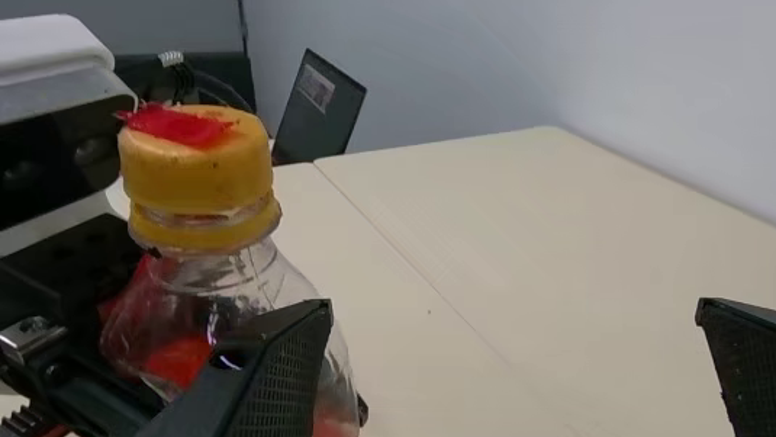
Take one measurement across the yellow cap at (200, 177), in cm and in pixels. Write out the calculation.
Physical size ≈ 2.6 cm
Edges: (126, 188), (270, 167)
Apparent size = √((270 - 126)² + (188 - 167)²) = 146 px
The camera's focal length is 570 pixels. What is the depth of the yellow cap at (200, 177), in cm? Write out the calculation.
Distance = focal length × physical size / apparent size = 570 × 2.6 / 146 = 10.2 cm
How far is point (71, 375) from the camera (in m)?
0.14
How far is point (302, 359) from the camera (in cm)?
8.9
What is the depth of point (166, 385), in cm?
12.0
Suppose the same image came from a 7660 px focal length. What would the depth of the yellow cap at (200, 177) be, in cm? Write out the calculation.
Distance = focal length × physical size / apparent size = 7660 × 2.6 / 146 = 136.4 cm
